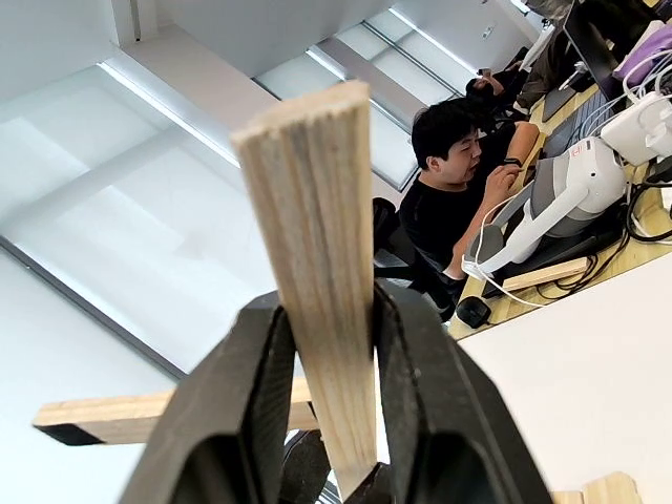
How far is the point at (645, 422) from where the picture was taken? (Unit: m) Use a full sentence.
From the lens, the point at (645, 422) is about 0.278 m away.
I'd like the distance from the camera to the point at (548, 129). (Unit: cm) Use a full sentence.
The point at (548, 129) sits 111.3 cm from the camera.
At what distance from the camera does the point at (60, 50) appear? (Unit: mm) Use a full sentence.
The distance between the lens and the point at (60, 50) is 1589 mm.
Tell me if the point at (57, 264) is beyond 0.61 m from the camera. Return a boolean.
True
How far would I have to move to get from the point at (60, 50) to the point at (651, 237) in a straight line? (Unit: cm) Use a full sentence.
Between the point at (60, 50) and the point at (651, 237), the distance is 241.4 cm.
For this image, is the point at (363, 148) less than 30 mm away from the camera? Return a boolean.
False
